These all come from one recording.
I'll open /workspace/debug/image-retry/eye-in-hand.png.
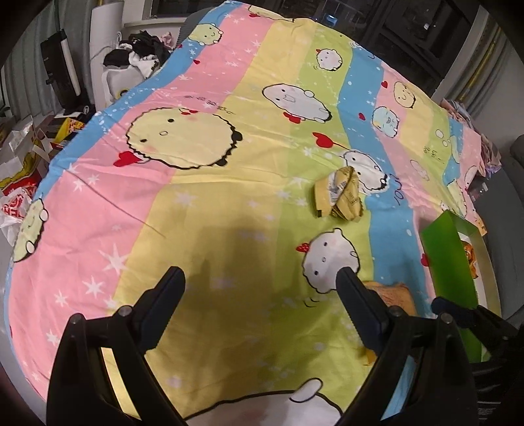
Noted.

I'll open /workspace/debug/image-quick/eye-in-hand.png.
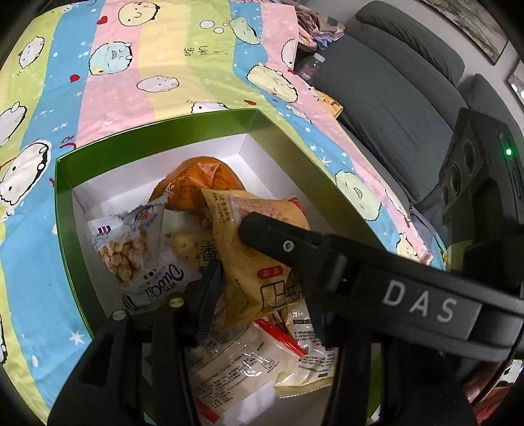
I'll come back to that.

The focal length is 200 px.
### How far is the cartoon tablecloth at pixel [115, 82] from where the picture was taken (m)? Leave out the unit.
0.232

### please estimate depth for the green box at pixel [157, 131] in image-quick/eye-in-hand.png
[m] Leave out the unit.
0.136

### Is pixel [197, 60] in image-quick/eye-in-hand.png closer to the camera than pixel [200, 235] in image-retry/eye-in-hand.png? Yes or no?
No.

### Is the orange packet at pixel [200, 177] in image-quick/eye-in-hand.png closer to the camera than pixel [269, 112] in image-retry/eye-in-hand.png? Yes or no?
Yes.

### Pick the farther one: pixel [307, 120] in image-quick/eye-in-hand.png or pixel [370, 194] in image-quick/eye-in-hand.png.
pixel [307, 120] in image-quick/eye-in-hand.png

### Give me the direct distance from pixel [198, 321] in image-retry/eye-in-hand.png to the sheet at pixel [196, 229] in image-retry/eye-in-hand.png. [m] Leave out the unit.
0.076

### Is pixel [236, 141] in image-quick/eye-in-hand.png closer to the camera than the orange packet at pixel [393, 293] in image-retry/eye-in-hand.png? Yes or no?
No.

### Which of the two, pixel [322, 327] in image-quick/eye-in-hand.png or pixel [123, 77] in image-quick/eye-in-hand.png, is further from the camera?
pixel [123, 77] in image-quick/eye-in-hand.png

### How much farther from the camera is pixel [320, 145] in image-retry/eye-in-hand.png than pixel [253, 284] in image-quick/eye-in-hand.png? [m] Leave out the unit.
0.202

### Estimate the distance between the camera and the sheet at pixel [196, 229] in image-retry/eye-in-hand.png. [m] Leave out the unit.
0.165

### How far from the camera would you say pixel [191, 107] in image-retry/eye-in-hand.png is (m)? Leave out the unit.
0.258

